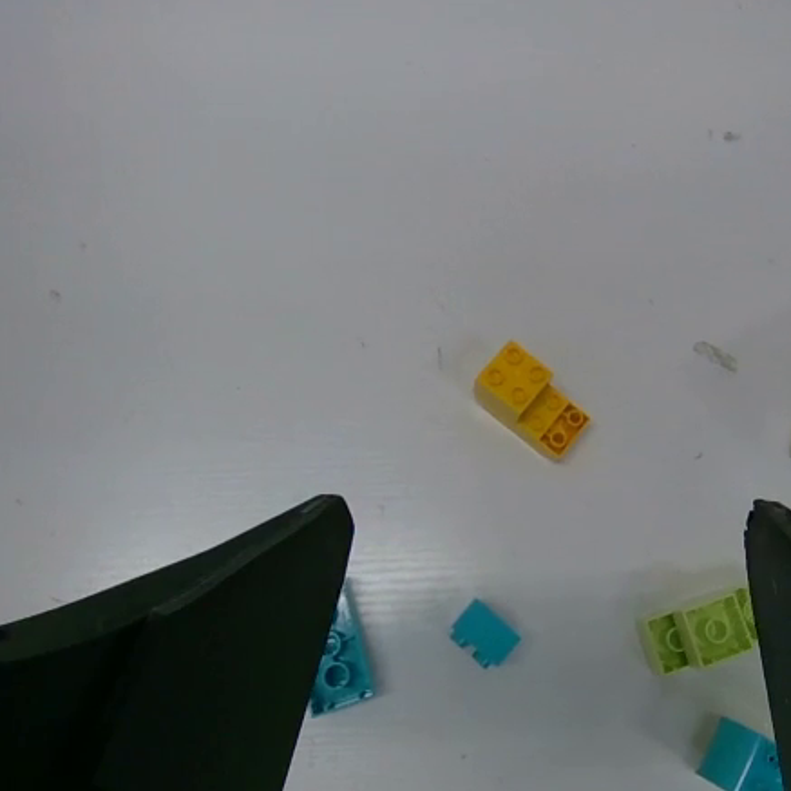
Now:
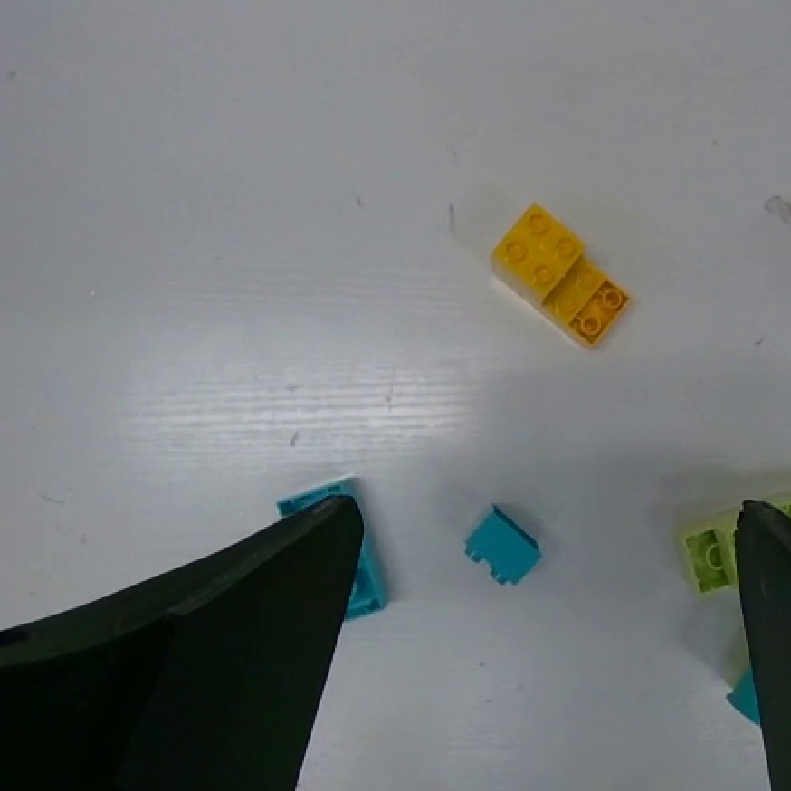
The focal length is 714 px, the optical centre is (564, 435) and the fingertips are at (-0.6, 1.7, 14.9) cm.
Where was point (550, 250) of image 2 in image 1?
[524, 376]
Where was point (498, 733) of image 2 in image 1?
out of view
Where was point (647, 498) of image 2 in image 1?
[611, 590]
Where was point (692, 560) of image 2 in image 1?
[655, 644]
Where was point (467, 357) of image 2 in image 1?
[452, 471]
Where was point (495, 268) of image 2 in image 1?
[477, 393]
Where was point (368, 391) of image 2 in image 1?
[363, 501]
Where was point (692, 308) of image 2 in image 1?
[640, 428]
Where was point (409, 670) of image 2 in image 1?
[395, 764]
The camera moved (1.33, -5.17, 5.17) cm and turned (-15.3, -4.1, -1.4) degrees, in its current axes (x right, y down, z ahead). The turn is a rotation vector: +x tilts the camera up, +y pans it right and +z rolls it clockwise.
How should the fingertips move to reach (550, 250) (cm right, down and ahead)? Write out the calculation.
In image 1: (524, 376)
Lens distortion: small
Without the rotation = (524, 376) rotated by (15.3, 4.1, 1.4) degrees = (579, 175)
Shift in y = 175 − 250 = -75 px
Pixels from centre = 175 − 435 = -260 px
Depth = (focal length × move down − pixels from centre × move ahead) / shift = (714 × (-5.17) − (-260) × 5.17) / (-75) = (-3691.38 − (-1344.2)) / (-75) = -2347.18 / (-75) = 31.3 cm
Right of the camera = (x − centre x) × depth / focal length = (550 − 564) × 31.3 / 714 = -0.6 cm
Down from the camera = (y − centre y) × depth / focal length = (250 − 435) × 31.3 / 714 = -8.1 cm
From the fingertips = (right, down, depth) − fingertips = (-0.6, -8.1, 31.3) − (-0.6, 1.7, 14.9) = (0.0, -9.8, 16.4) cm
Between the fingers? no
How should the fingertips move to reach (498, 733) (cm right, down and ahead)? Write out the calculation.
In image 1: out of view, so can't triangulate
Depth ≈ 36.0 cm
Right of the camera ≈ -3.4 cm
Down from the camera ≈ 15.2 cm
From the fingertips = (right, down, depth) − fingertips = (-3.4, 15.2, 36.0) − (-0.6, 1.7, 14.9) = (-2.8, 13.5, 21.1) cm
Between the fingers? no
